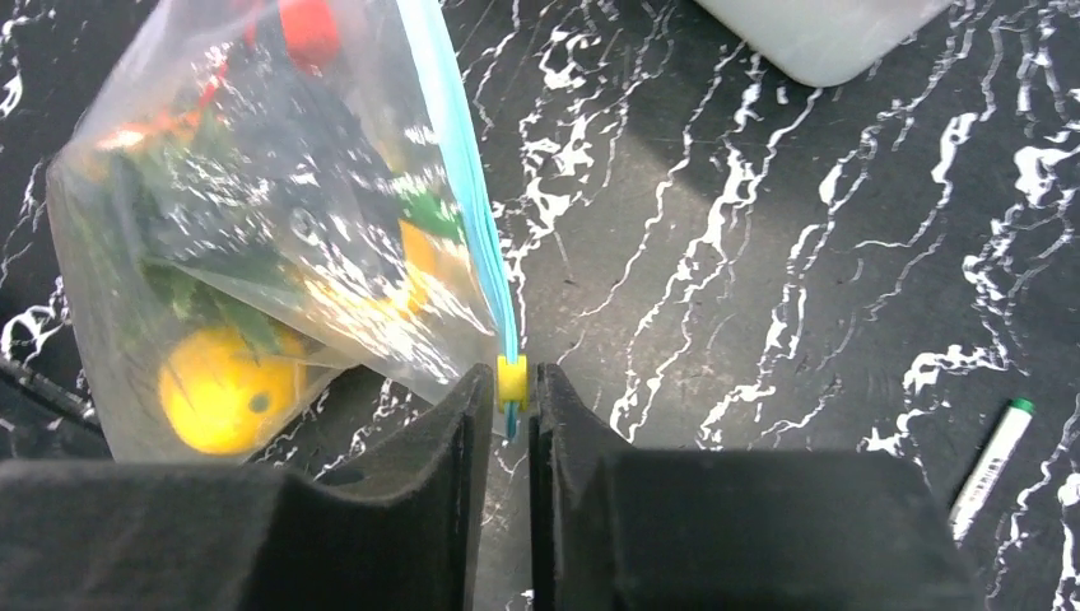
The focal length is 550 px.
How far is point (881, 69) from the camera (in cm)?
34.9
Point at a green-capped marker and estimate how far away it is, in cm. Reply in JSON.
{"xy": [994, 452], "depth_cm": 31.5}
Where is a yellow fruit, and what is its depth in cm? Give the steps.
Location: (222, 388)
Edge pixels: (165, 364), (284, 425)
Size in pixels = sqrt((284 - 165)**2 + (425 - 364)**2) = 134 px
Real size ~ 5.6 cm
Depth = focal length * real size / size in pixels = 550 * 5.6 / 134 = 23.0 cm
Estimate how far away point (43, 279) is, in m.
0.33
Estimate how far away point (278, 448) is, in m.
0.32
